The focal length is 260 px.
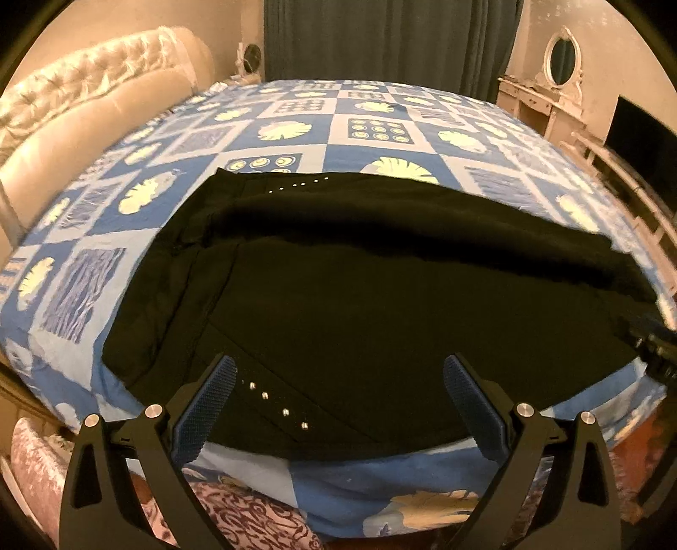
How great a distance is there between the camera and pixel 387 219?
0.812 ft

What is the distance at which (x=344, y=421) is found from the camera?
0.530 feet

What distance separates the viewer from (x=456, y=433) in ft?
0.51

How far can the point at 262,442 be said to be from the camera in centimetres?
14.8

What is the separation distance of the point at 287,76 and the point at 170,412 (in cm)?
299.0

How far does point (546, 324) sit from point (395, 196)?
0.24m

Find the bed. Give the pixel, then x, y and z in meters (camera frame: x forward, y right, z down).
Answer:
(296, 131), at (0.515, -0.097, -0.347)

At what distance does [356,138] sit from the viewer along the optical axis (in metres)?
0.48

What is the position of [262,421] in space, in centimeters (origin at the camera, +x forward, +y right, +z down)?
(15.7, -5.3, 9.5)

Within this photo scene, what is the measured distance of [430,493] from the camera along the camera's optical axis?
0.448 feet

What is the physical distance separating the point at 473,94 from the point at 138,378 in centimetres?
337.0

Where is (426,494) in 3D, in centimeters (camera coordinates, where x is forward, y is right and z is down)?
(13.6, 6.4, 15.4)

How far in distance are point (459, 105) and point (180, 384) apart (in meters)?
1.35

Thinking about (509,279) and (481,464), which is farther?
(509,279)

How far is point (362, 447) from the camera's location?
151mm

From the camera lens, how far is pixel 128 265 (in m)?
0.26

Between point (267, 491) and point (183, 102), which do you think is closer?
point (267, 491)

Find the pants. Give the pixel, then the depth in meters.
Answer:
(381,304), 0.219 meters

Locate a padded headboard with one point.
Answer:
(85, 105)
